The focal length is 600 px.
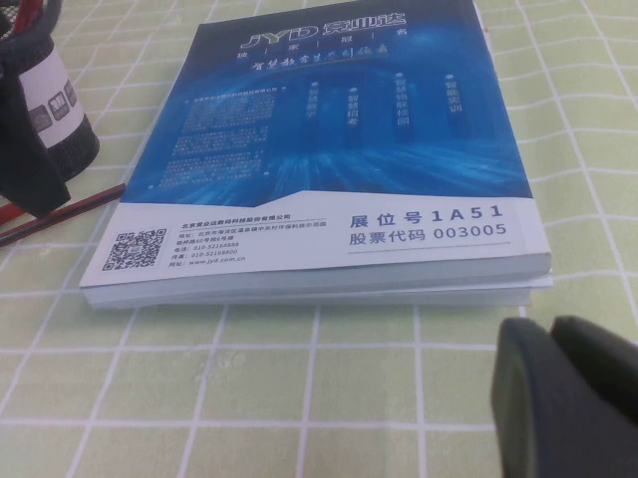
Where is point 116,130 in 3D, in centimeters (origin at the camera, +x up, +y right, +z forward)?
(8.4, -14.3, 44.4)

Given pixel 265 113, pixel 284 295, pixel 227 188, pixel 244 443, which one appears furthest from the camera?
pixel 265 113

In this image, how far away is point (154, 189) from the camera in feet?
1.101

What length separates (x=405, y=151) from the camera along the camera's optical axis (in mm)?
314

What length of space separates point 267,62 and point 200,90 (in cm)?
5.1

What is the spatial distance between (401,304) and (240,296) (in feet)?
0.246

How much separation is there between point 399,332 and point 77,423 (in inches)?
5.69

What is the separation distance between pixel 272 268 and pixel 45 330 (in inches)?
4.98

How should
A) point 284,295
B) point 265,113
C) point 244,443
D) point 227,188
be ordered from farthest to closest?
point 265,113, point 227,188, point 284,295, point 244,443

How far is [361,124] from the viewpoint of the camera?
340 mm

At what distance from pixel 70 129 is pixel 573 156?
1.016ft

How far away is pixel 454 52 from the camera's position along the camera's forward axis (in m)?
0.378

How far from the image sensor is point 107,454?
24.6 centimetres

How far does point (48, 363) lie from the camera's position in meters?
0.289

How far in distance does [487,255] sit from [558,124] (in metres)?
0.154

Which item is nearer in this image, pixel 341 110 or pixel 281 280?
pixel 281 280

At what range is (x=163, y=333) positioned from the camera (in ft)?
0.958

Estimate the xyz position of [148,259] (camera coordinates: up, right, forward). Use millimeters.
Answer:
(-7, -79, 292)

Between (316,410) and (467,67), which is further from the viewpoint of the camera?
(467,67)

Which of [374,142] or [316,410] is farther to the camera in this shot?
[374,142]

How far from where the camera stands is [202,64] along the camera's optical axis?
43.6cm

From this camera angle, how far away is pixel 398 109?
344 mm

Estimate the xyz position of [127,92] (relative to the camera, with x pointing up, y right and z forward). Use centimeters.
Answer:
(12.4, -14.7, 48.6)
